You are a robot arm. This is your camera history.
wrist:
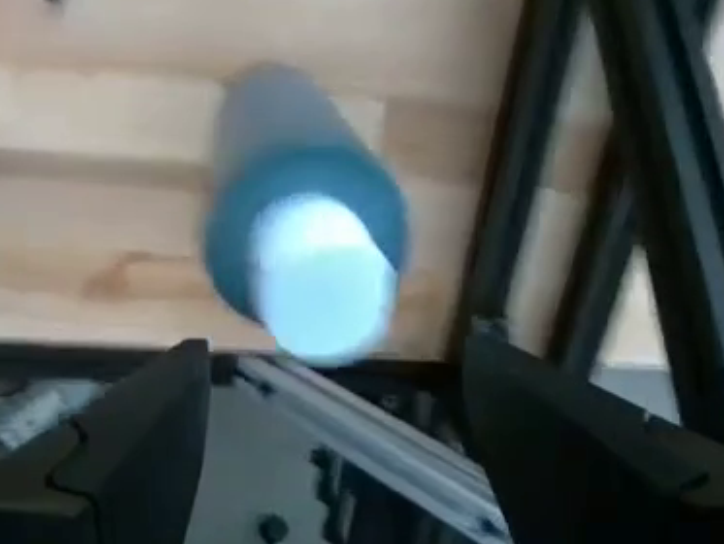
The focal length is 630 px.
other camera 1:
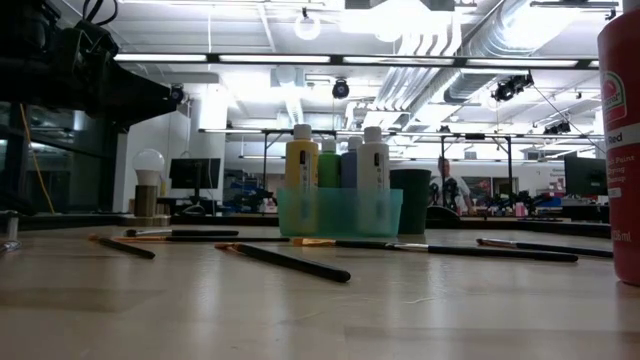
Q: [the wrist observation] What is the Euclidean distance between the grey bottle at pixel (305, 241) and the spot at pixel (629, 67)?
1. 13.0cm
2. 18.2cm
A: 1. 13.0cm
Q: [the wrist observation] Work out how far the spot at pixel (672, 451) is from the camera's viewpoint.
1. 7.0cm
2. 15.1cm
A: 1. 7.0cm
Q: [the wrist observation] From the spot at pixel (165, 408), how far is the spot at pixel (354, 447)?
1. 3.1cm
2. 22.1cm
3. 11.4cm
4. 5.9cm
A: 2. 22.1cm
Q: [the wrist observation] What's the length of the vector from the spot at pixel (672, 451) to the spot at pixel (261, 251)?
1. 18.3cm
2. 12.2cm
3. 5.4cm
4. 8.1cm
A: 4. 8.1cm
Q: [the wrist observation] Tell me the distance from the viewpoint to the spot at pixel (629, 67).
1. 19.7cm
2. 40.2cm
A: 1. 19.7cm
